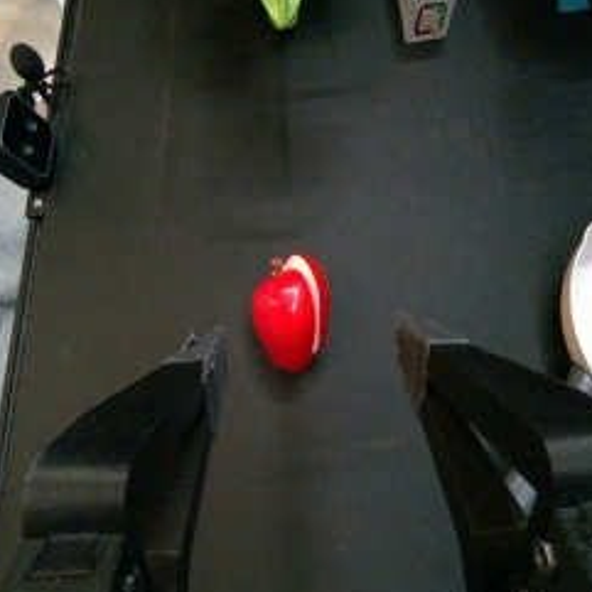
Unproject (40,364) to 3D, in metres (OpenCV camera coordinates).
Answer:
(-0.201, 0.041, 0.300)

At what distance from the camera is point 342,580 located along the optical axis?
247 millimetres

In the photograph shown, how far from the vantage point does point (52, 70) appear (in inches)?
14.44

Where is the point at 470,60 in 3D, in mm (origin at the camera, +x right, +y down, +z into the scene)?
(156, -158, 342)

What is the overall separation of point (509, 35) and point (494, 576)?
1.207ft

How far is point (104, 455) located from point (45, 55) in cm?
45.9

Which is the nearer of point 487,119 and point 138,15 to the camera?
point 487,119

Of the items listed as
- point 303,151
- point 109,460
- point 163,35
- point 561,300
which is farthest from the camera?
point 163,35

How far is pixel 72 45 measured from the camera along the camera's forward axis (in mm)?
384

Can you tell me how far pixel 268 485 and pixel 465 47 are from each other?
1.073 ft

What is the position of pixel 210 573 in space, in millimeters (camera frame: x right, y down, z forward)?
(-57, 138, 254)

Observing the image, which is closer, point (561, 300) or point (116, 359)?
point (561, 300)

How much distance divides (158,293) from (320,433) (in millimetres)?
151

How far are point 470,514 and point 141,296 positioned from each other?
27.0 centimetres

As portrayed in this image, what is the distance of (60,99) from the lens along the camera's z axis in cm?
36.7

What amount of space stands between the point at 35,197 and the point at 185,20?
190mm

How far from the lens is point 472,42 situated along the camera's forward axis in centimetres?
34.7

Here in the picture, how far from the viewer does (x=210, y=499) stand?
26.5 centimetres

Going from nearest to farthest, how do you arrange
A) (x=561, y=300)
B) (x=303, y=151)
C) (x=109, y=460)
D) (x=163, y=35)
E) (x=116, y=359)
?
(x=109, y=460)
(x=561, y=300)
(x=116, y=359)
(x=303, y=151)
(x=163, y=35)

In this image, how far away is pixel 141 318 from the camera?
303mm

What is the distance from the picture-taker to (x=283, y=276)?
258 mm

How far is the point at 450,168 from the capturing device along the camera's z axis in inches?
12.45

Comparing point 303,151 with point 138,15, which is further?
point 138,15
